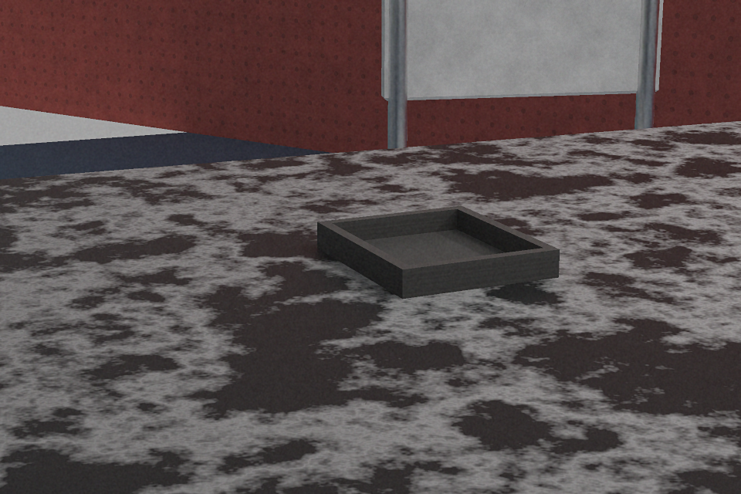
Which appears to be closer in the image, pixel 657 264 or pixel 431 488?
pixel 431 488

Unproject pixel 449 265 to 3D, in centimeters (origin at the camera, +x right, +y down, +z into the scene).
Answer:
(3.8, 0.9, 73.9)

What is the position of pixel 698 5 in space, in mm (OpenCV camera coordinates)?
(886, -652, 4187)

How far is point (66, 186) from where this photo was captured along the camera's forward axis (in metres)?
0.961

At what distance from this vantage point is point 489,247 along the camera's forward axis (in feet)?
2.664

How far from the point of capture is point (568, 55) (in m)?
2.281

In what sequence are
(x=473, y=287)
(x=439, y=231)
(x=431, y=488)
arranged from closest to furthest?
(x=431, y=488), (x=473, y=287), (x=439, y=231)

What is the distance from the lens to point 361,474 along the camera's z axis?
21.00 inches

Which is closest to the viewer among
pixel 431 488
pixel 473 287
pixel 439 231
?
pixel 431 488

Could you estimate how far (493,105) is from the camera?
461.0 cm

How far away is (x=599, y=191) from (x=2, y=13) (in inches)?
198.24

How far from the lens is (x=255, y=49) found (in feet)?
16.620

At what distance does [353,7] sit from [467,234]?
4048 mm

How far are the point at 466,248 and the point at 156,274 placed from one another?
16.2cm

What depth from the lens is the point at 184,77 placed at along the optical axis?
5.265m

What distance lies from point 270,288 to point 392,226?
0.106 meters

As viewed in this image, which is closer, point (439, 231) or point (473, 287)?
point (473, 287)

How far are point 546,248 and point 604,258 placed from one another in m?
0.051

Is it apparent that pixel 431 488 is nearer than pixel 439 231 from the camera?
Yes

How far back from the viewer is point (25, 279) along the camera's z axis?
0.762 meters

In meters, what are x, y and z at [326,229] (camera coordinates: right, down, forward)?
(-0.023, -0.009, 0.807)

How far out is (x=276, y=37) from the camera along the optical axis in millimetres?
5008

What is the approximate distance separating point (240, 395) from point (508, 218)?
0.315 m
